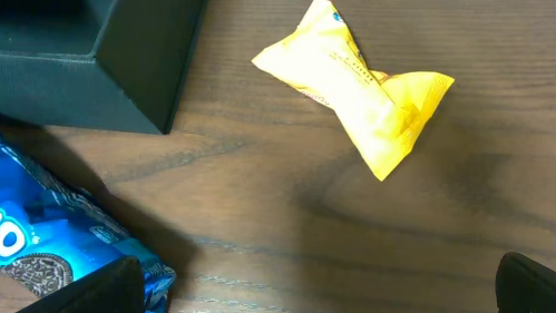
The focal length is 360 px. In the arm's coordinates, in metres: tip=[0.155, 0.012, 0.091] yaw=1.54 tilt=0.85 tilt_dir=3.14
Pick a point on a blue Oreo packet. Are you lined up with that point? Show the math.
Blue Oreo packet: at (39, 228)
Spot straight below the gripper: (319, 297)
Error right in the image: about -0.129 m
Error up in the image: about 0.026 m
Image right, in the arm's axes = (cos(yaw), sin(yaw)) = (cos(1.54), sin(1.54)) = (0.031, 1.000)
Image up, in the arm's axes = (-sin(yaw), cos(yaw)) = (-1.000, 0.031)
Move = error right * image right + error up * image up = -0.129 * (0.031, 1.000) + 0.026 * (-1.000, 0.031) = (-0.030, -0.128) m
Target = tip + move = (0.155, 0.012) + (-0.030, -0.128) = (0.125, -0.116) m
Length of the move = sqrt((-0.030)^2 + (-0.128)^2) = 0.131 m
Lined up (within 0.02 m)? 0.131 >= 0.02, so no
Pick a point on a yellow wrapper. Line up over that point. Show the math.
Yellow wrapper: at (382, 105)
Spot straight below the gripper: (319, 297)
Error right in the image: about 0.032 m
Error up in the image: about 0.090 m
Image right, in the arm's axes = (cos(yaw), sin(yaw)) = (cos(1.54), sin(1.54)) = (0.031, 1.000)
Image up, in the arm's axes = (-sin(yaw), cos(yaw)) = (-1.000, 0.031)
Move = error right * image right + error up * image up = 0.032 * (0.031, 1.000) + 0.090 * (-1.000, 0.031) = (-0.089, 0.035) m
Target = tip + move = (0.155, 0.012) + (-0.089, 0.035) = (0.066, 0.047) m
Length of the move = sqrt((-0.089)^2 + 0.035^2) = 0.096 m
Lined up already (within 0.02 m)? 0.096 >= 0.02, so no
